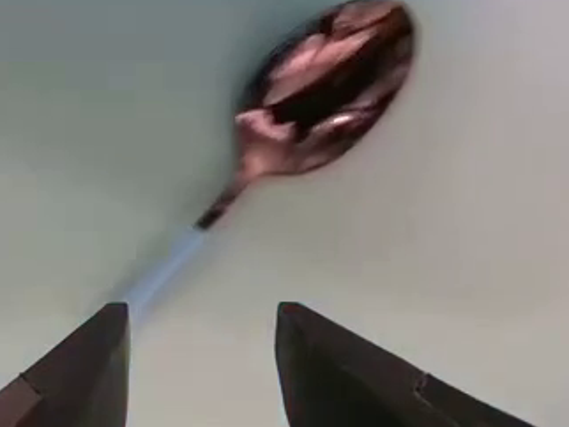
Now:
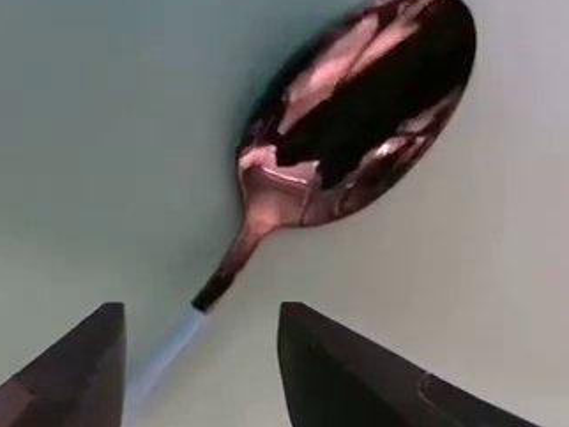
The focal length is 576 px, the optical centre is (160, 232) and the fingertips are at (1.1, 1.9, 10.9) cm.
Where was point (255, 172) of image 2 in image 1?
[247, 128]
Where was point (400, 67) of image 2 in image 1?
[358, 60]
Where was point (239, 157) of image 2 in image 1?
[235, 114]
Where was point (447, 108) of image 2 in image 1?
[392, 92]
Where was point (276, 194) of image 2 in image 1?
[264, 147]
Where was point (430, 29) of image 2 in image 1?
[381, 32]
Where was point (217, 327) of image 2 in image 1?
[213, 245]
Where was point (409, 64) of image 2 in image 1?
[364, 58]
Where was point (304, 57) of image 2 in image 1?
[287, 45]
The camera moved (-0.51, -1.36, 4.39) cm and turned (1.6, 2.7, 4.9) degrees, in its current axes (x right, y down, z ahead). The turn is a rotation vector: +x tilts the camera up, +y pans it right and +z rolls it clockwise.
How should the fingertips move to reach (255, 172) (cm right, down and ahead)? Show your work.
Match in image 1: (247, 128)
Lens distortion: small
With the camera's turn undone = (247, 128) rotated by (-1.6, -2.7, -4.9) degrees = (211, 139)
Disparity in x = 211 - 255 = -44 px
Pixels from centre = 211 - 160 = 51 px
Depth = (focal length × move right - pixels from centre × move ahead) / disparity = (576 × (-0.51) - 51 × 4.39) / (-44) = (-293.76 - 223.89) / (-44) = -517.65 / (-44) = 11.8 cm
Right of the camera = (x - centre x) × depth / focal length = (255 - 160) × 11.8 / 576 = 1.9 cm
Down from the camera = (y - centre y) × depth / focal length = (172 - 232) × 11.8 / 576 = -1.2 cm
From the fingertips = (right, down, depth) - fingertips = (1.9, -1.2, 11.8) - (1.1, 1.9, 10.9) = (0.8, -3.1, 0.9) cm
Between the fingers? no
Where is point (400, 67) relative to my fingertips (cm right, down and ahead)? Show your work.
Match in image 1: (358, 60)
Lens distortion: small
With the camera's turn undone = (358, 60) rotated by (-1.6, -2.7, -4.9) degrees = (312, 65)
Disparity in x = 312 - 400 = -88 px
Pixels from centre = 312 - 160 = 152 px
Depth = (focal length × move right - pixels from centre × move ahead) / disparity = (576 × (-0.51) - 152 × 4.39) / (-88) = (-293.76 - 667.28) / (-88) = -961.04 / (-88) = 10.9 cm
Right of the camera = (x - centre x) × depth / focal length = (400 - 160) × 10.9 / 576 = 4.5 cm
Down from the camera = (y - centre y) × depth / focal length = (67 - 232) × 10.9 / 576 = -3.1 cm
From the fingertips = (right, down, depth) - fingertips = (4.5, -3.1, 10.9) - (1.1, 1.9, 10.9) = (3.4, -5.0, 0.0) cm
Between the fingers? no
